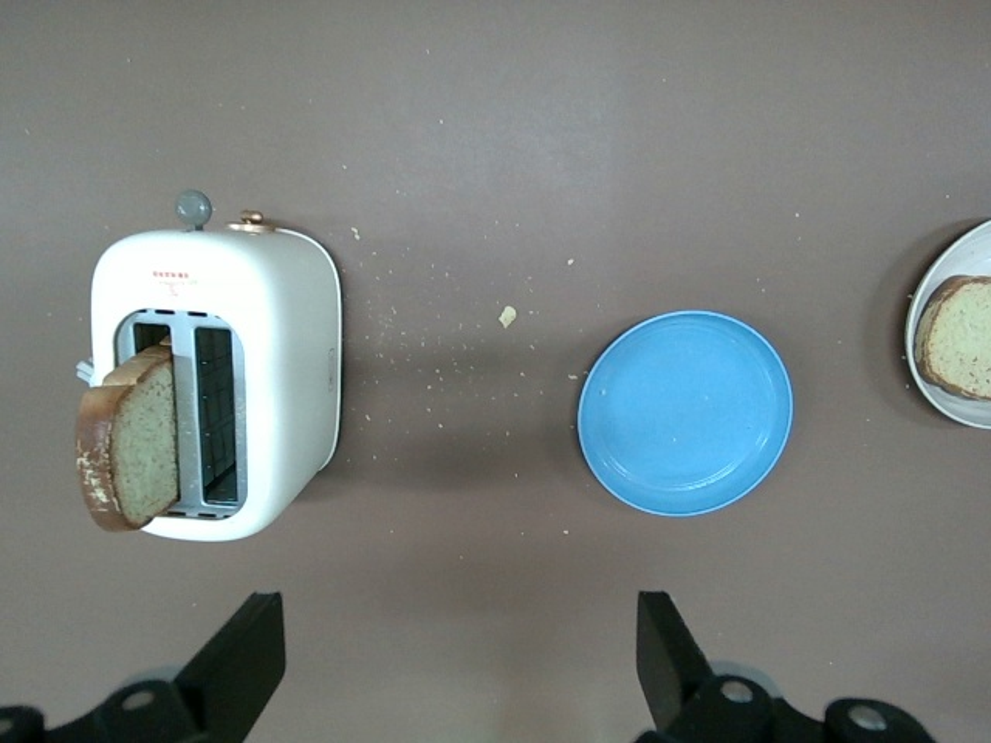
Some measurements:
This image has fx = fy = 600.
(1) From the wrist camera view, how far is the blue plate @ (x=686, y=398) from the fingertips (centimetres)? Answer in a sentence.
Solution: The distance from the fingertips to the blue plate @ (x=686, y=398) is 44.4 cm.
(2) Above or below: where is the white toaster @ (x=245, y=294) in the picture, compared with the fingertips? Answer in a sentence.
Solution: In the picture, the white toaster @ (x=245, y=294) is above the fingertips.
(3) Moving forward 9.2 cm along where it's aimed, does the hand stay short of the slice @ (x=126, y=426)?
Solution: yes
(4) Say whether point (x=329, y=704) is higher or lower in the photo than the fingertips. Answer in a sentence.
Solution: In the photo, point (x=329, y=704) appears lower than the fingertips.
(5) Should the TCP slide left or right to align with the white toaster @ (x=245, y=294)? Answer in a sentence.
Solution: To bring the tool in line with the white toaster @ (x=245, y=294), nudge it left.
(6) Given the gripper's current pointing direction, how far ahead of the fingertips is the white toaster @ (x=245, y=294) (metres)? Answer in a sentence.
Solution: Looking down the gripper's axis, the fingertips are behind the white toaster @ (x=245, y=294) by 0.238 m.
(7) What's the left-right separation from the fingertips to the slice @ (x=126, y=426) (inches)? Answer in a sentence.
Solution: The lateral move that lines the hand up with the slice @ (x=126, y=426) is 8.6 in to the left.
